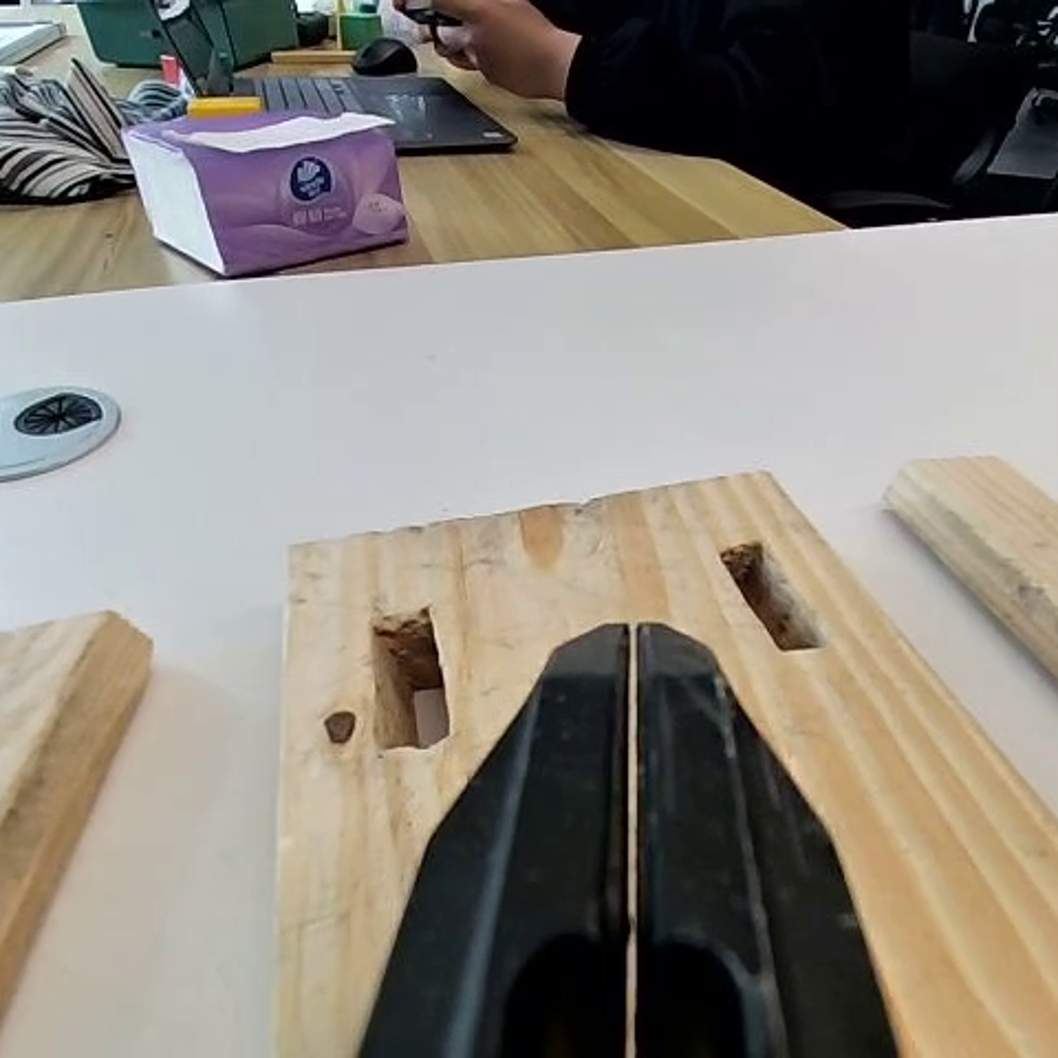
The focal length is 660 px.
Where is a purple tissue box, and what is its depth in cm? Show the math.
Location: (256, 192)
Opposite edges: (145, 207), (395, 166)
Span in the image = √((395 - 145)² + (207 - 166)²) = 253 px
Real span ≈ 15.1 cm
Distance from the camera = focal length · real span / span in the image = 660 · 15.1 / 253 = 39.4 cm
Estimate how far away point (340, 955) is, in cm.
10.5
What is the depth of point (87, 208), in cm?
46.4
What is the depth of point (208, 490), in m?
0.228
